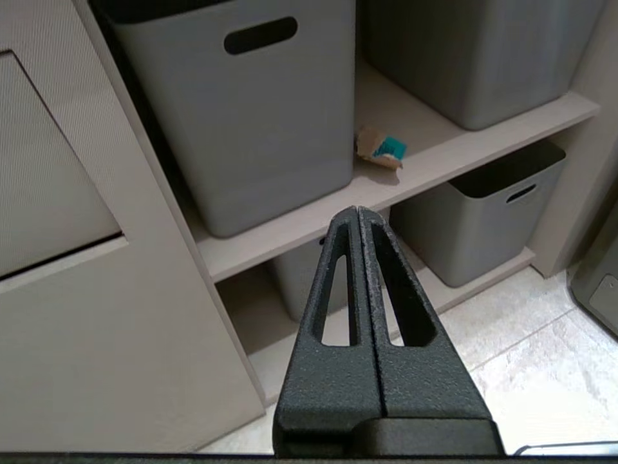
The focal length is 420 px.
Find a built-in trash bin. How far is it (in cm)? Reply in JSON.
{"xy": [465, 224], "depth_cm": 82.3}
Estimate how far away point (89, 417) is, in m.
0.615
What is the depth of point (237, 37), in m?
0.432
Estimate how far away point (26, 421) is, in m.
0.558
